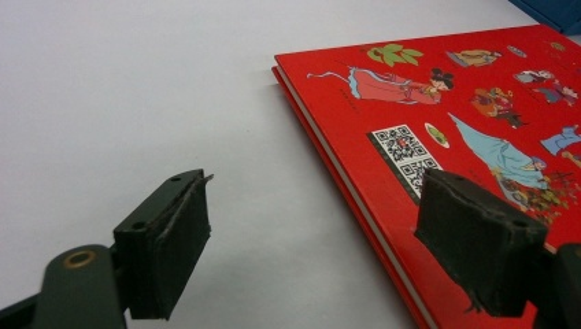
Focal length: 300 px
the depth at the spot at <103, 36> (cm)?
20.3
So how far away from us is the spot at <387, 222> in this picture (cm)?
10.9
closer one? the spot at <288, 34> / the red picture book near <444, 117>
red picture book near <444, 117>
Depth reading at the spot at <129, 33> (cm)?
20.9
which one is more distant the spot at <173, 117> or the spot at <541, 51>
spot at <541, 51>
